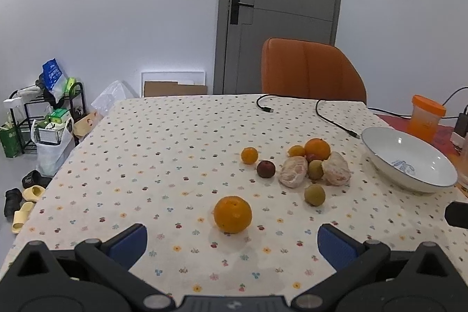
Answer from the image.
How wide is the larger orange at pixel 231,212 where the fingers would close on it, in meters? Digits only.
0.038

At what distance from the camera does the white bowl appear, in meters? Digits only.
0.417

